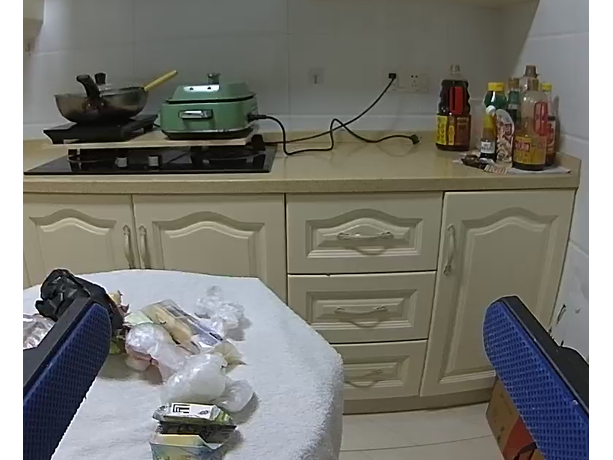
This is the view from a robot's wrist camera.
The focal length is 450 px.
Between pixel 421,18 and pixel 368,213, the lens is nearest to pixel 368,213.
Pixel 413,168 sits 116.4 cm from the camera.
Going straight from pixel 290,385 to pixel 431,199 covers 73.0 cm.
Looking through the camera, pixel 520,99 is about 112.4 cm away.
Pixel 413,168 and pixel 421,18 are 65.4 cm apart.
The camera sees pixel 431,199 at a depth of 107.8 cm.
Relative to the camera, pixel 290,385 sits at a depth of 46.9 cm.
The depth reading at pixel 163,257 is 113.1 cm.
